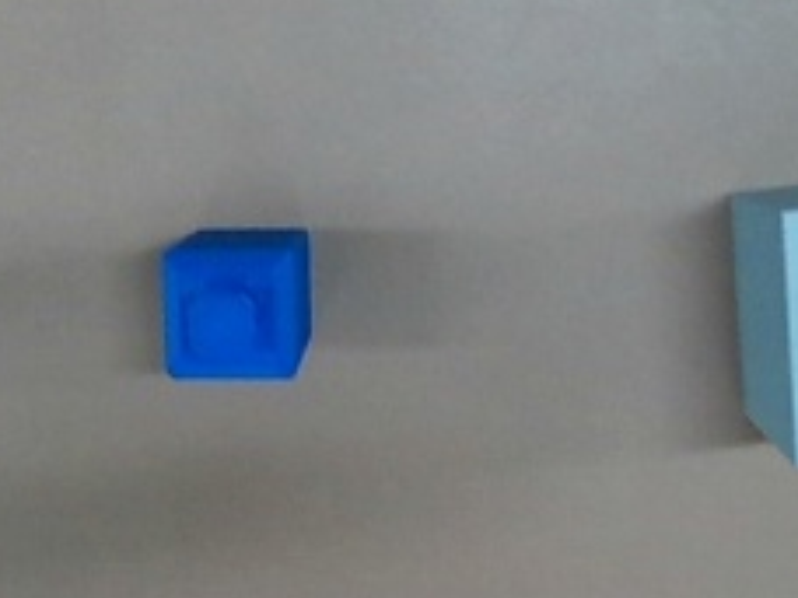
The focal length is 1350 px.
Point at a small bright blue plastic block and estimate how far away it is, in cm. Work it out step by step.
Location: (239, 285)
Opposite edges: (166, 304), (309, 304)
Apparent size = 309 - 166 = 143 px
Real size ≈ 5.0 cm
Distance from the camera = focal length × real size / apparent size = 1350 × 5.0 / 143 = 47.2 cm
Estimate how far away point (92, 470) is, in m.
0.551
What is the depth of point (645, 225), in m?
0.529
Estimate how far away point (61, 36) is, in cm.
51.7
